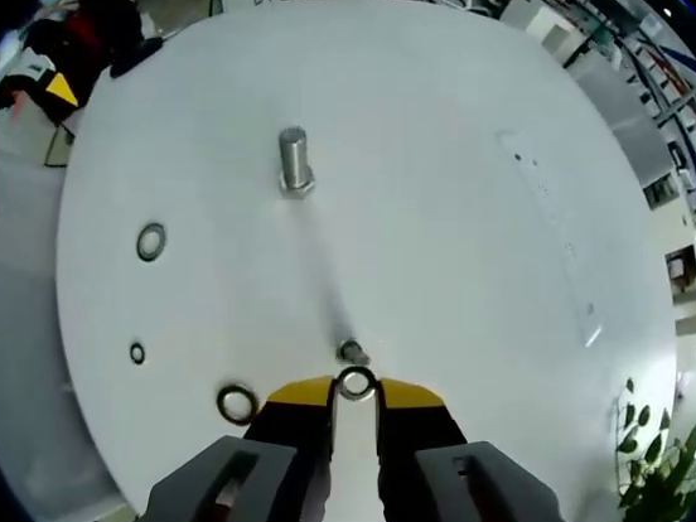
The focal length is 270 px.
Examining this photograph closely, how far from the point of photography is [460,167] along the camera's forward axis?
254 mm

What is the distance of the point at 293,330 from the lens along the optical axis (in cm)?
19.4

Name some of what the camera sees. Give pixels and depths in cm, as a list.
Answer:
- small washer [356,383]: 12.2 cm

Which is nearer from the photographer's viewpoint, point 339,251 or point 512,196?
point 339,251

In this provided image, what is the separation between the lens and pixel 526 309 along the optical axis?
22.4 centimetres

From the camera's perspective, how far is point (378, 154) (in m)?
0.24

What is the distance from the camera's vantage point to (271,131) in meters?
0.23

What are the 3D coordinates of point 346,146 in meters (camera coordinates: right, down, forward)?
(-0.002, -0.109, 0.240)

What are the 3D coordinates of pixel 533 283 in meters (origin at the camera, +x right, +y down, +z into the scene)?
(0.196, 0.023, 0.233)

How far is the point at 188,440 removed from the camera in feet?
0.51

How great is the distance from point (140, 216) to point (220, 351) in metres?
0.15

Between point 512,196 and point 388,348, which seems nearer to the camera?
point 388,348

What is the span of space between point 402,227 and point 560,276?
20.8 cm

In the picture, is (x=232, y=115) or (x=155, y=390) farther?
(x=232, y=115)

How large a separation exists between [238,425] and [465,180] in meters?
0.31

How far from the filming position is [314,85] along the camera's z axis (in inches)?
10.21

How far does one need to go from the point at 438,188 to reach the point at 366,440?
0.23 m

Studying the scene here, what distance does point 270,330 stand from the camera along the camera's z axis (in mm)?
191
